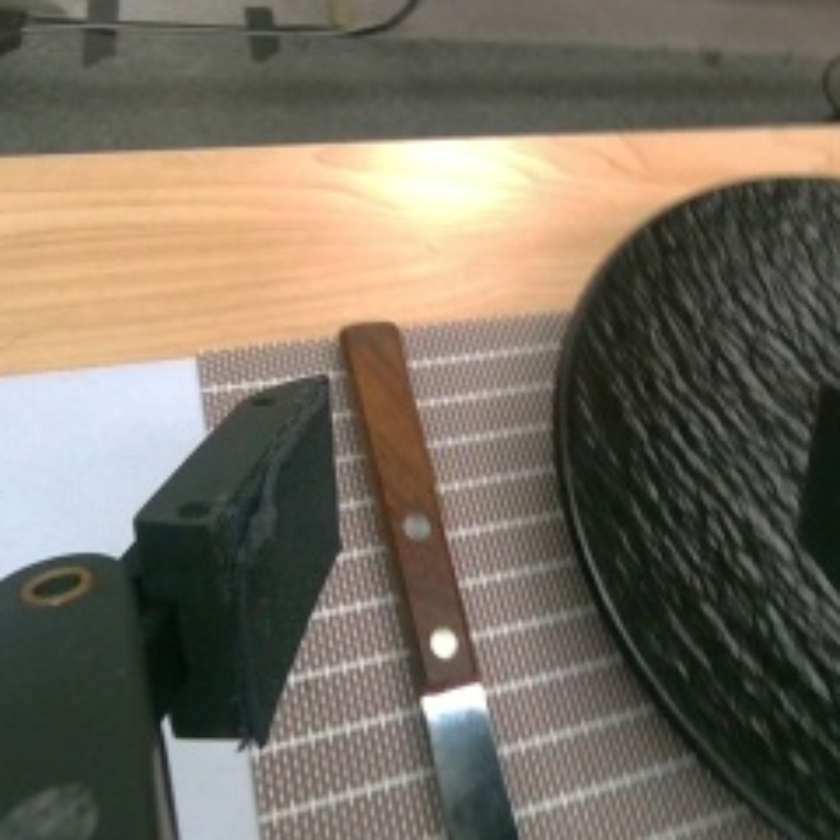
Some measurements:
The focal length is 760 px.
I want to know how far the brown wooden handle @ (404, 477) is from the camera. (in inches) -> around 7.1 inches
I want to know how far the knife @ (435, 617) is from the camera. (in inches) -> around 6.5 inches
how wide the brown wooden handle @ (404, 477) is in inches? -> around 0.5 inches
